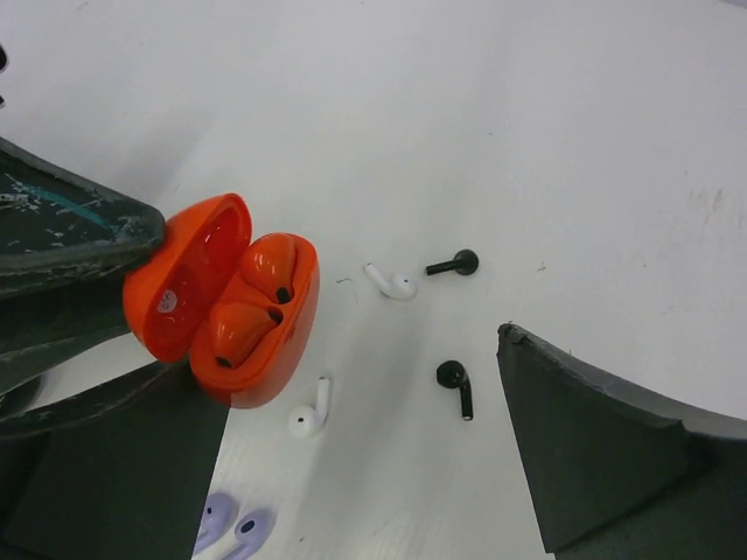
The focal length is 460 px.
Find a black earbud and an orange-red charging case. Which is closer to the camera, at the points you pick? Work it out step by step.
Black earbud: at (449, 373), depth ≈ 24.7 cm
Orange-red charging case: at (172, 294), depth ≈ 10.3 cm
Depths: 10.3 < 24.7
Closer: orange-red charging case
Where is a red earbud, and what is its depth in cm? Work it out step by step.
Location: (269, 261)
Opposite edges: (265, 294), (269, 235)
Size in pixels = √((269 − 265)² + (294 − 235)²) = 59 px
Real size ≈ 1.5 cm
Depth = focal length × real size ÷ size in pixels = 460 × 1.5 ÷ 59 = 11.7 cm
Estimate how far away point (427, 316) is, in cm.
26.7
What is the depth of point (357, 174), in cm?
30.3
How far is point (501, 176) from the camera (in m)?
0.313
